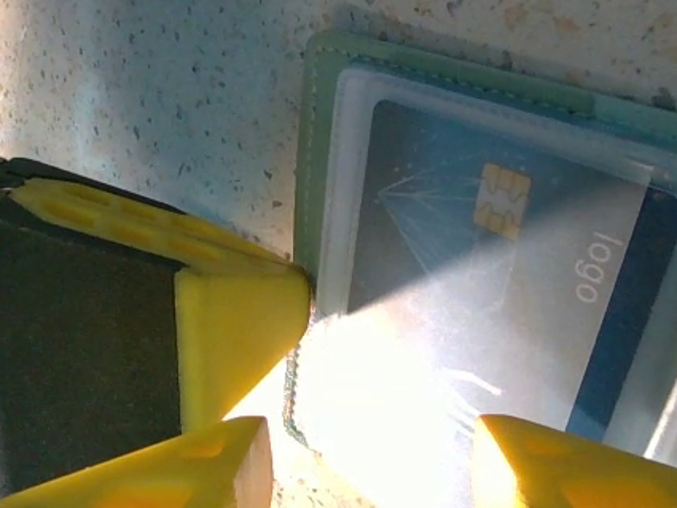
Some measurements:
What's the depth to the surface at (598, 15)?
89 mm.
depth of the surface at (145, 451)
81 mm.
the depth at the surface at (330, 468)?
173 mm.
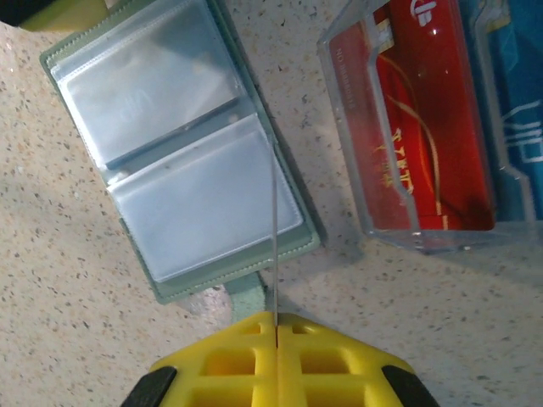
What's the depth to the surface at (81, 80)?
179 mm.
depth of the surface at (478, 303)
170 mm.
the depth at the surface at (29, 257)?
216 mm.
